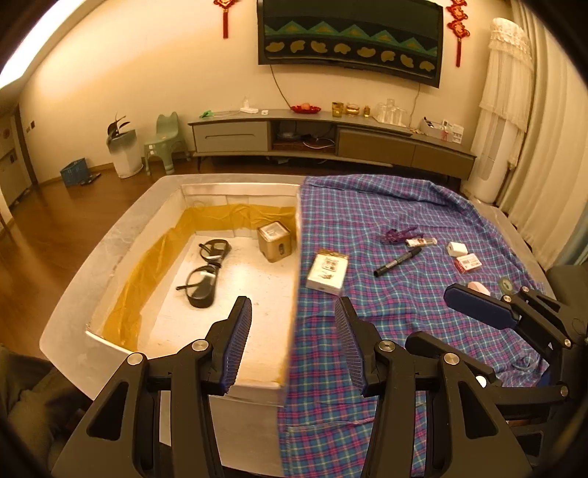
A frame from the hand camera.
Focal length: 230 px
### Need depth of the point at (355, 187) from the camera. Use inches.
Its depth is about 23.1in.

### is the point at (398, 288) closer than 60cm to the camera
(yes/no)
Yes

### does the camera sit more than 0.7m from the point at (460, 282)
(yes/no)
No

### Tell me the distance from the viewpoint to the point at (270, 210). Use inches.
Close to 15.8in.

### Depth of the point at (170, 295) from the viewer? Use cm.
34.1cm, roughly.

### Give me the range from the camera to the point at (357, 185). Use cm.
Somewhere near 58.4cm.

